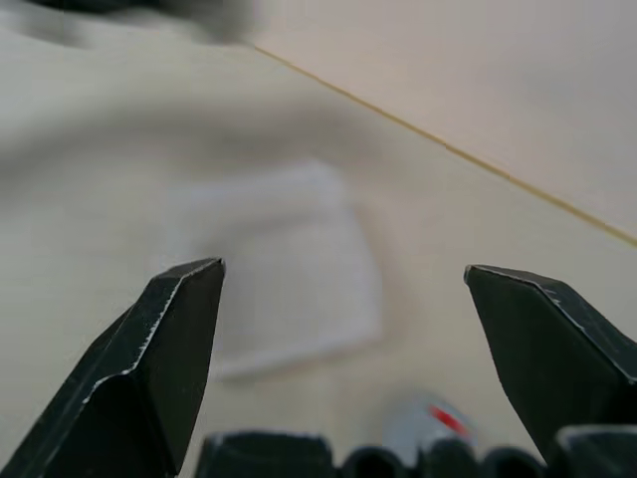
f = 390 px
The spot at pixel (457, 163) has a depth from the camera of 31.1 centimeters.
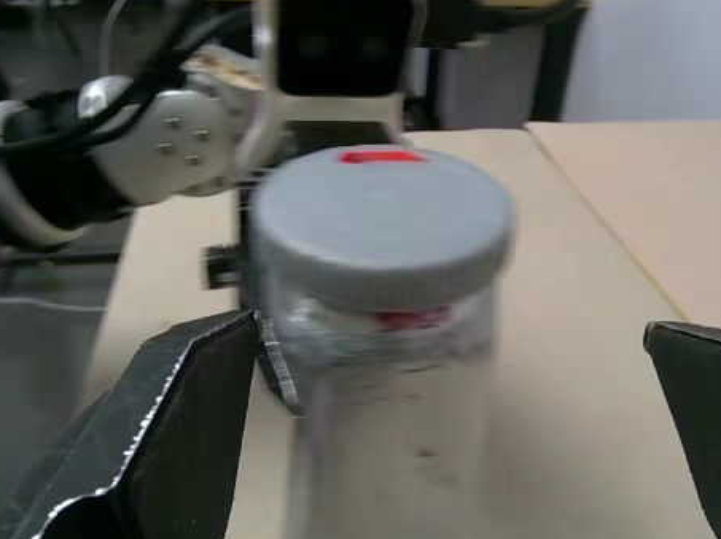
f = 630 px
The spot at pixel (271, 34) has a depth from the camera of 17.8 centimeters.
